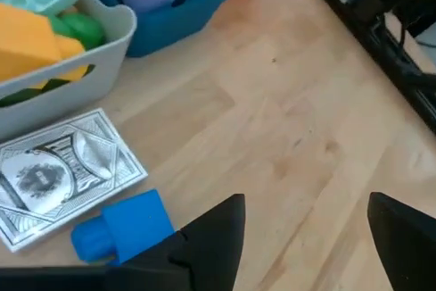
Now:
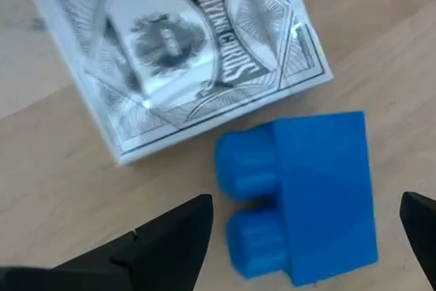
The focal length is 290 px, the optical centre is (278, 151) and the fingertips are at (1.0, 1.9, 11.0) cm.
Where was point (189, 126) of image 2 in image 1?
[59, 219]
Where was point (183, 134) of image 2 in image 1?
[55, 224]
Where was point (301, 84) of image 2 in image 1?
[129, 182]
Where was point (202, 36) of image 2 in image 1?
[62, 170]
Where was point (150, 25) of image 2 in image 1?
[28, 171]
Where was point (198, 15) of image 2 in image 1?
[58, 160]
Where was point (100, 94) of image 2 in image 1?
out of view
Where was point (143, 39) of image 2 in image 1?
[24, 179]
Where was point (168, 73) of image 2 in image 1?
[41, 194]
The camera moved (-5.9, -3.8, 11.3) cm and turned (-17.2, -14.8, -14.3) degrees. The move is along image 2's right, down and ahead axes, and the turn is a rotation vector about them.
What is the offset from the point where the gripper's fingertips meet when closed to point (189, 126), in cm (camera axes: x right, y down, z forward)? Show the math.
Same point in image 1: (59, 219)
Lens distortion: small
Corrected for the turn = (59, 219) rotated by (17.2, 14.8, 14.3) degrees = (161, 88)
Shift in y = 88 - 126 = -38 px
Pixels from centre = 88 - 151 = -63 px
Depth = (focal length * move down - pixels from centre * move ahead) / shift = (290 * (-3.8) - (-63) * 11.3) / (-38) = (-1102 - (-711.9)) / (-38) = -390.1 / (-38) = 10.3 cm
Right of the camera = (x - centre x) * depth / focal length = (189 - 278) * 10.3 / 290 = -3.2 cm
Down from the camera = (y - centre y) * depth / focal length = (126 - 151) * 10.3 / 290 = -0.9 cm
From the fingertips = (right, down, depth) - fingertips = (-3.2, -0.9, 10.3) - (1.0, 1.9, 11.0) = (-4.2, -2.8, -0.7) cm
Would closing now pinch that exact spot? no
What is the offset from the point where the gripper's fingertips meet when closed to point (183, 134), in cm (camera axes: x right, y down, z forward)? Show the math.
Same point in image 1: (55, 224)
Lens distortion: small
Corrected for the turn = (55, 224) rotated by (17.2, 14.8, 14.3) degrees = (157, 92)
Shift in y = 92 - 134 = -42 px
Pixels from centre = 92 - 151 = -59 px
Depth = (focal length * move down - pixels from centre * move ahead) / shift = (290 * (-3.8) - (-59) * 11.3) / (-42) = (-1102 - (-666.7)) / (-42) = -435.3 / (-42) = 10.4 cm
Right of the camera = (x - centre x) * depth / focal length = (183 - 278) * 10.4 / 290 = -3.4 cm
Down from the camera = (y - centre y) * depth / focal length = (134 - 151) * 10.4 / 290 = -0.6 cm
From the fingertips = (right, down, depth) - fingertips = (-3.4, -0.6, 10.4) - (1.0, 1.9, 11.0) = (-4.4, -2.5, -0.6) cm
Would closing now pinch that exact spot? no
